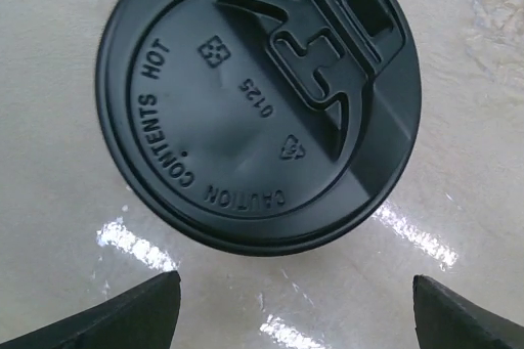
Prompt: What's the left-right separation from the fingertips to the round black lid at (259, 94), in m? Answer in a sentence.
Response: It comes to 0.006 m left.

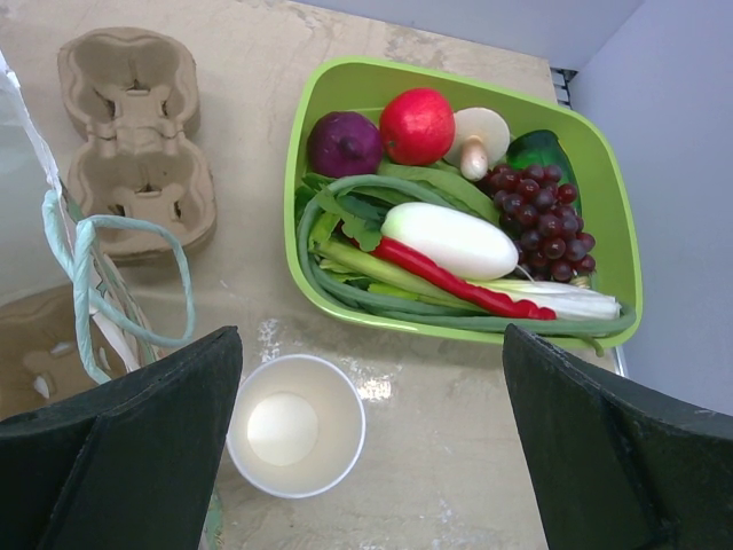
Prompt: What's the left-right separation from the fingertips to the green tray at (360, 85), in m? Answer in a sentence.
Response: It comes to 0.015 m left.

